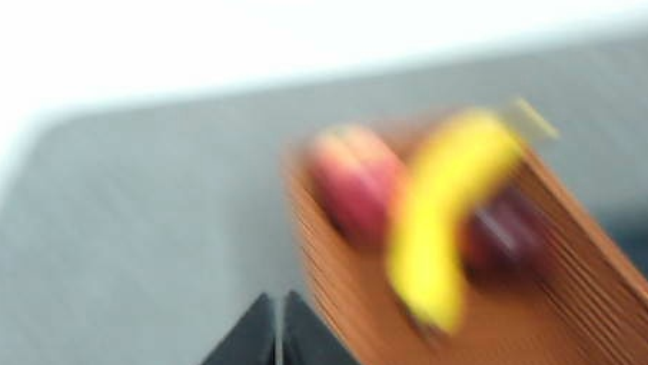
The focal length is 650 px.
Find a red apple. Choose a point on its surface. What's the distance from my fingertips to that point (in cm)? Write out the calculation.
Where the fingertips would meet: at (284, 311), depth ~ 12.3 cm
Red apple: at (359, 175), depth ~ 49.4 cm
Ahead = object depth - fingertip depth = 49.4 - 12.3 = 37.1 cm
Right of the fingertips ~ 6.0 cm
Down from the fingertips ~ -1.4 cm
Straight-line distance = sqrt(ahead**2 + right**2 + down**2) = sqrt(37.1**2 + 6.0**2 + (-1.4)**2) = 37.6 cm
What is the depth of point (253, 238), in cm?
56.5
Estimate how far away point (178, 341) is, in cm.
47.7
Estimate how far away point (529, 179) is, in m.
0.492
